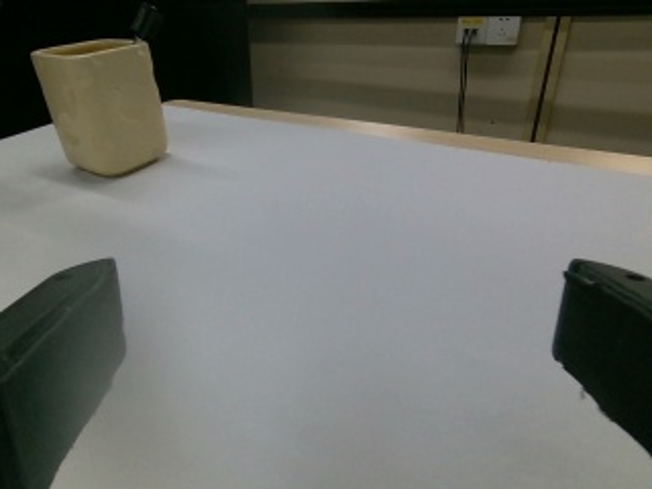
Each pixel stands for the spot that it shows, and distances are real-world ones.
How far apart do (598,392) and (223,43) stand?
4.492ft

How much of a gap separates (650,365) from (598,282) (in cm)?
1.6

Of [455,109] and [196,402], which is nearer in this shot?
[196,402]

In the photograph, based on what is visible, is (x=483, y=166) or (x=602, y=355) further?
(x=483, y=166)

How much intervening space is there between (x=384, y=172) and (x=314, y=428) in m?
0.26

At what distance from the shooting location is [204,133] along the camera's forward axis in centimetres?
50.2

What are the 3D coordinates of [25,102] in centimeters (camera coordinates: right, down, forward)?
(-57.3, -27.1, 80.2)

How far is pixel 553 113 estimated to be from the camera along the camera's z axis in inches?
54.01

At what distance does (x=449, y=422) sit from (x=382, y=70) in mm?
1505

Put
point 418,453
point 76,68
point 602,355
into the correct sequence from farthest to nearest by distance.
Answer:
1. point 76,68
2. point 418,453
3. point 602,355

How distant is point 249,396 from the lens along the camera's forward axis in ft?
0.62

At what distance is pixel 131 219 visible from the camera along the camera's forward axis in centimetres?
33.0

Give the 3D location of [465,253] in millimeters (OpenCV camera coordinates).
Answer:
(84, 6, 275)

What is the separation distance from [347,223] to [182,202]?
0.452 ft

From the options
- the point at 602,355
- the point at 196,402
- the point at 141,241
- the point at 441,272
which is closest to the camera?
the point at 602,355

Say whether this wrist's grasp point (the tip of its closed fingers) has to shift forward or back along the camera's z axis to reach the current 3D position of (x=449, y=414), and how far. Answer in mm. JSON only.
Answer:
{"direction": "forward", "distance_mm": 67}

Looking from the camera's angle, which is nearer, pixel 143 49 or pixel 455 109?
pixel 143 49

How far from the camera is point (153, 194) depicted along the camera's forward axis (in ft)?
1.20

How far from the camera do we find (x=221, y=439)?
0.17 m

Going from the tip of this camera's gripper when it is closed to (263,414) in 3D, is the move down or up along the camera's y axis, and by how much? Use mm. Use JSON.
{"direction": "down", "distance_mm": 64}

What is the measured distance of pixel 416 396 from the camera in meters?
0.19

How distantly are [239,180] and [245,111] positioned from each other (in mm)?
299

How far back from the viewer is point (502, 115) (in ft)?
4.66

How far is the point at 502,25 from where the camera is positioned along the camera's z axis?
129.0cm

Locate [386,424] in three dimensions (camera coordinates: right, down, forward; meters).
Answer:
(0.023, 0.071, 0.177)

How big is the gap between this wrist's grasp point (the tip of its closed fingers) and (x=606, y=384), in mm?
60

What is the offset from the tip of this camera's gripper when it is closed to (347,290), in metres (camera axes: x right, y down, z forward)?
(0.010, 0.019, 0.136)
